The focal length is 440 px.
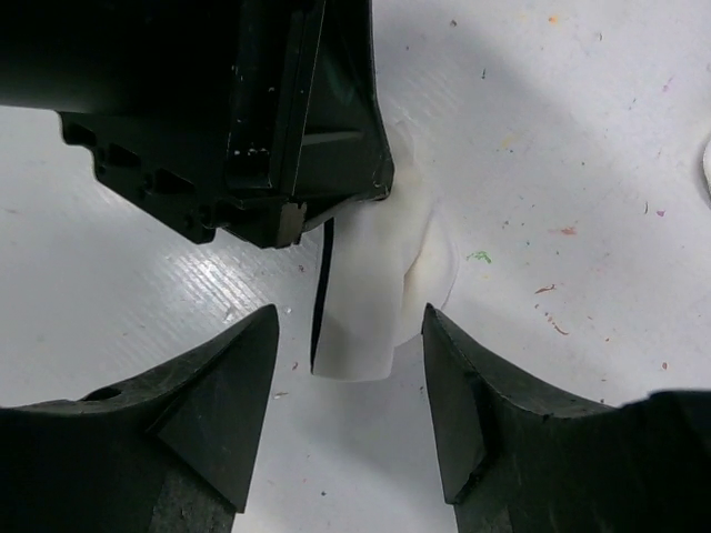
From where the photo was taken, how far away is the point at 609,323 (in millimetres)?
191

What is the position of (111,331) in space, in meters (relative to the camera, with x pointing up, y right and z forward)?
(-0.030, -0.112, 0.191)

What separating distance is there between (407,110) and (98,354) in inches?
6.83

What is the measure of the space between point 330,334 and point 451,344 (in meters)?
0.058

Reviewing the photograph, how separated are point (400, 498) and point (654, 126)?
0.198 meters

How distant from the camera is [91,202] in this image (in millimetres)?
191

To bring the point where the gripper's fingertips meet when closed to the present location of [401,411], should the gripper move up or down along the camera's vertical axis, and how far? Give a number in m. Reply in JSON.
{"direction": "down", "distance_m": 0.046}

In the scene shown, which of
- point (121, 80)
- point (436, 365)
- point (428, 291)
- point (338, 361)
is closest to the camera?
point (121, 80)

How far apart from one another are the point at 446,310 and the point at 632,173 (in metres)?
0.102

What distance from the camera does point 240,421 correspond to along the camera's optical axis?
0.108 meters

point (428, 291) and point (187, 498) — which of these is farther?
point (428, 291)

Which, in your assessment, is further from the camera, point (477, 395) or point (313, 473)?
point (313, 473)

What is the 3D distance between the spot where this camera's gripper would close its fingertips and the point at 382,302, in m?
0.015

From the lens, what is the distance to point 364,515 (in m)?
0.191

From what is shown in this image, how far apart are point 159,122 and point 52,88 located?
0.017 m

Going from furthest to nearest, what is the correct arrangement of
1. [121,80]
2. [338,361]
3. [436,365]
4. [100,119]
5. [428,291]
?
[428,291] → [338,361] → [436,365] → [100,119] → [121,80]

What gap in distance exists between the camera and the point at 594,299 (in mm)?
191

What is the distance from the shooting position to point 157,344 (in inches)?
7.53

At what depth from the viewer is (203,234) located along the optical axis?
0.297 ft

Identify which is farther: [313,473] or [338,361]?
[313,473]

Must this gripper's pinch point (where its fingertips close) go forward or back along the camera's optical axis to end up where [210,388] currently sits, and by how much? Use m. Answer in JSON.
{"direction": "back", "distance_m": 0.061}

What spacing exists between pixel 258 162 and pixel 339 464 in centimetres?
15.5

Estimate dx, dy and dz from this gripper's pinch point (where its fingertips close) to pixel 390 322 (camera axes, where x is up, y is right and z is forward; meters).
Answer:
(-0.003, 0.015, 0.010)

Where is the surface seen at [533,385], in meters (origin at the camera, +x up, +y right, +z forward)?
(-0.023, 0.032, 0.083)

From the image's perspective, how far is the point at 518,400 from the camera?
0.074 m

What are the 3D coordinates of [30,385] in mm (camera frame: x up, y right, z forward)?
(-54, -148, 191)

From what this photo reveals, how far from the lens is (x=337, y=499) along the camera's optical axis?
191mm
